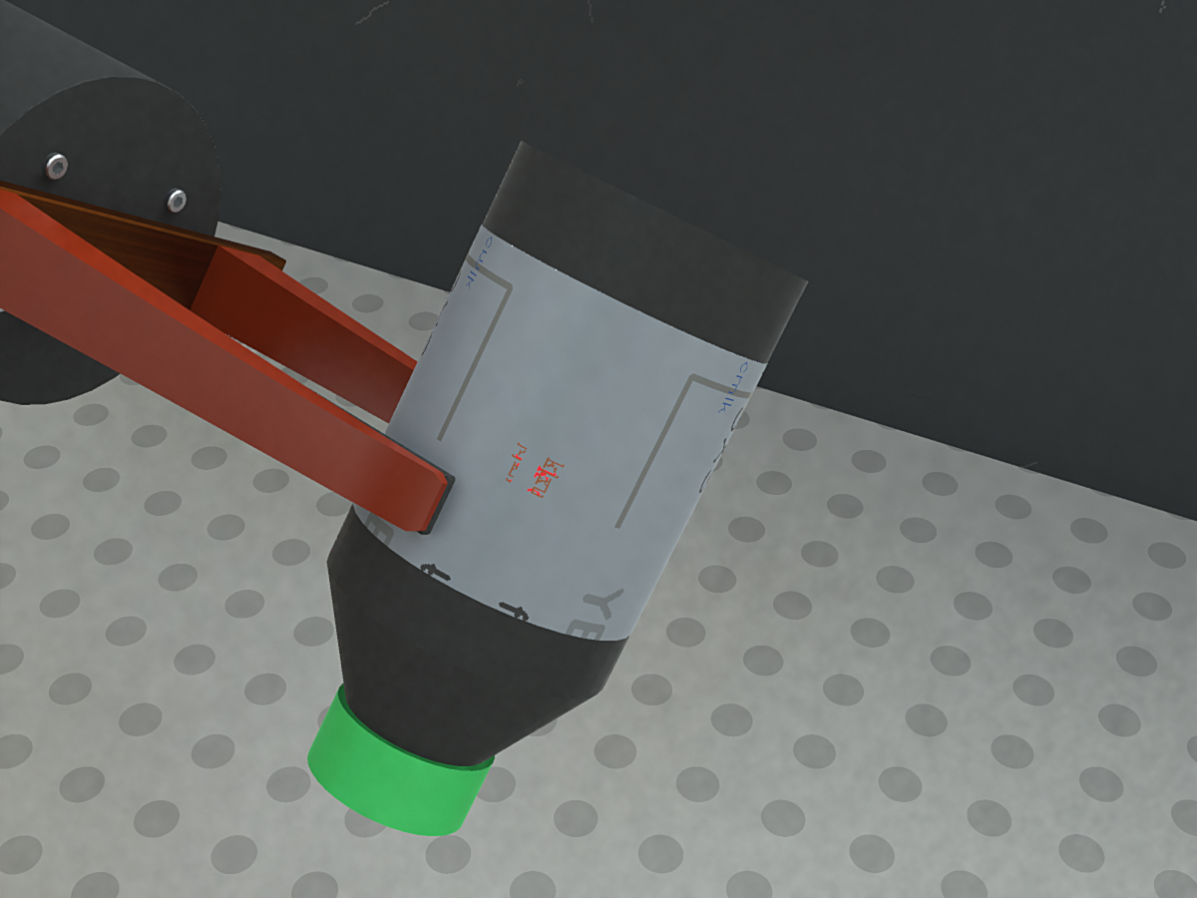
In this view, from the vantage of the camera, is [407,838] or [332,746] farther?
[407,838]

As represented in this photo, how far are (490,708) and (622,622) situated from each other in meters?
0.03

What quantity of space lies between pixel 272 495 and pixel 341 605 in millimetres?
279

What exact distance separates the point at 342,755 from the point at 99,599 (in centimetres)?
25.3

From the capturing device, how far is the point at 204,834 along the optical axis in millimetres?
421

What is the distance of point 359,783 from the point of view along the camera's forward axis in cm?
25.8

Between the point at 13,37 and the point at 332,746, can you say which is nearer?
the point at 332,746

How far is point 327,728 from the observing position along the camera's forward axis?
0.27m

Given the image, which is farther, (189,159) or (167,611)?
(167,611)

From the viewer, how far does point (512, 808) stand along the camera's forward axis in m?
0.43

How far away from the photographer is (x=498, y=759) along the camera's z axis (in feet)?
1.45

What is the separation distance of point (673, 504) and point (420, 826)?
0.230 ft

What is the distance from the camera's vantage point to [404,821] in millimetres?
259

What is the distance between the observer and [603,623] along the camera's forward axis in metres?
0.25

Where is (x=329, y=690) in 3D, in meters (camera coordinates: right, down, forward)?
(-0.080, 0.072, 0.460)

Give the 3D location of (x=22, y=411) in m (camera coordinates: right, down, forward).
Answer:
(-0.206, -0.013, 0.553)

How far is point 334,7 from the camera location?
554mm
